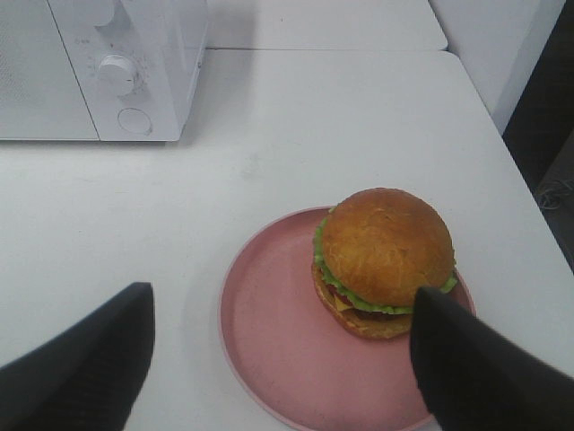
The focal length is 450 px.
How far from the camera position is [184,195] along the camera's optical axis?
48.5 centimetres

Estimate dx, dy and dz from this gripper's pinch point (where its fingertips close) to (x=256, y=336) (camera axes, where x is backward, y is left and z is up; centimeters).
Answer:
(-24.6, 2.6, -8.0)

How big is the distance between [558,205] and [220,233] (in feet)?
3.452

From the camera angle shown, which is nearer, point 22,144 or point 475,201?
point 475,201

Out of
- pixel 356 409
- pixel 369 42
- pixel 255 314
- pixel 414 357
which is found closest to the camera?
pixel 414 357

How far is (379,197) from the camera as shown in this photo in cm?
35.1

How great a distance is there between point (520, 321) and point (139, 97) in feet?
1.385

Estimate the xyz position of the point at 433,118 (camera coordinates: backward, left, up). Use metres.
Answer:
(-0.572, -0.186, 0.103)

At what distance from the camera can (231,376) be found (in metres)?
0.351

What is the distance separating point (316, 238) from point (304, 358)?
3.76 inches

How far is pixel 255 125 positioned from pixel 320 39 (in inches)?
9.24

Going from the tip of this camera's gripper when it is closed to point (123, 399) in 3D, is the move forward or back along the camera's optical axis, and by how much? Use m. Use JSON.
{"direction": "back", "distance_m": 0.022}

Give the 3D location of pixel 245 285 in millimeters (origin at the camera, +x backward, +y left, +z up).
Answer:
(-395, 37, -75)

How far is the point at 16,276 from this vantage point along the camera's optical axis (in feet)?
1.369

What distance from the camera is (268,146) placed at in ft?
1.759

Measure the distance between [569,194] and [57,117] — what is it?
113.8 cm

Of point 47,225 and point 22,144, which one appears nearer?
point 47,225

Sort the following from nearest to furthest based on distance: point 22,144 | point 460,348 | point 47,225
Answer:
point 460,348 < point 47,225 < point 22,144

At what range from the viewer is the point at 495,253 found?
1.405 feet

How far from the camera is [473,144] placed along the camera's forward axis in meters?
0.538

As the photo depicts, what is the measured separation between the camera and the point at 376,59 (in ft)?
2.196

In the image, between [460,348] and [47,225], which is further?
[47,225]

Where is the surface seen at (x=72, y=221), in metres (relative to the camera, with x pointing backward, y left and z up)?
(-0.461, 0.219, -0.022)

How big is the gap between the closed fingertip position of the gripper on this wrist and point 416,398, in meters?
0.260

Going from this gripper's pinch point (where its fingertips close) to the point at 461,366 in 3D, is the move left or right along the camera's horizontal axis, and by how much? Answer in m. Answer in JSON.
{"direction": "right", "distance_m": 0.037}

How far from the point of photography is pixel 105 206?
474 mm

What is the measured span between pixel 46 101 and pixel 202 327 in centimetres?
30.0
